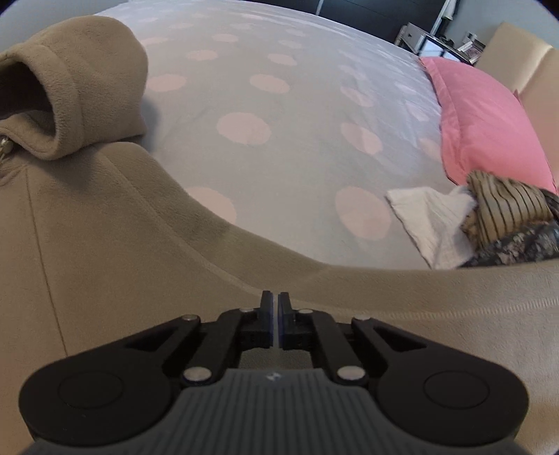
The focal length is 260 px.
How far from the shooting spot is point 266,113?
1.116ft

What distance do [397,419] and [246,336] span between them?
2.46 inches

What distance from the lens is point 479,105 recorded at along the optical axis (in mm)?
417

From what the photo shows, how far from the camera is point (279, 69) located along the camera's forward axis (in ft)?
1.420

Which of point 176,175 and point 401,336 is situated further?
point 176,175

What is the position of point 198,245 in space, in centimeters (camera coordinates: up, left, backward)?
(-0.7, 5.3, -17.7)

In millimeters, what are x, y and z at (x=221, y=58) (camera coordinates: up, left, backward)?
(348, 105, -424)

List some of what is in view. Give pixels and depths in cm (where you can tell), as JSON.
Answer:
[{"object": "hood", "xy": [81, 87]}, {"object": "pink pillow", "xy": [489, 116]}, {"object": "white cloth", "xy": [430, 224], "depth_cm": 26.7}, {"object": "striped garment", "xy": [506, 210]}, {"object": "bed", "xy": [279, 104], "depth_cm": 35.9}]

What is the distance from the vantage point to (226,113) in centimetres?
32.5

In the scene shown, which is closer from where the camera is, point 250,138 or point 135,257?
point 135,257

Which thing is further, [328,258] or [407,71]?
[407,71]

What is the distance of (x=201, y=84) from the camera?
1.174 feet

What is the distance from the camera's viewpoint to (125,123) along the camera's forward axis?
0.219 metres

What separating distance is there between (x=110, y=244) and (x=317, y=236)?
18.0 centimetres

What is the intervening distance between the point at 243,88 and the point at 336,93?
0.172 metres

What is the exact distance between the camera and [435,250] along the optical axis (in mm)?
247

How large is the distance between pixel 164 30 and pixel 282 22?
399 mm

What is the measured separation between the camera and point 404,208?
0.283 meters
